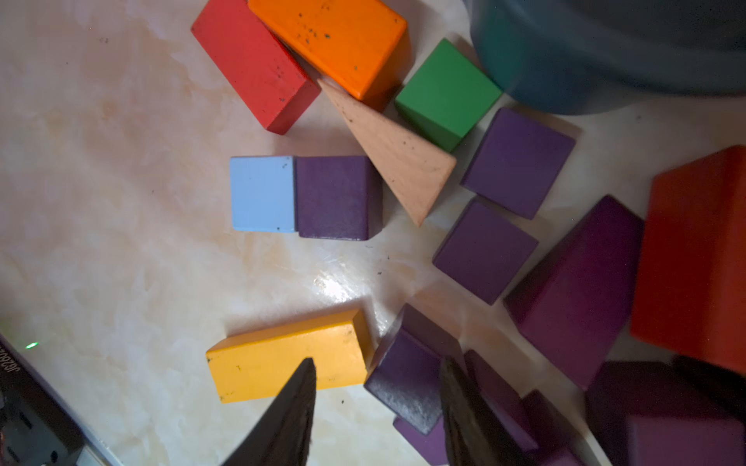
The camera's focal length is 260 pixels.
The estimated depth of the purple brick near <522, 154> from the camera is 98 millimetres.
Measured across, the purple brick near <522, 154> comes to 30 millimetres.
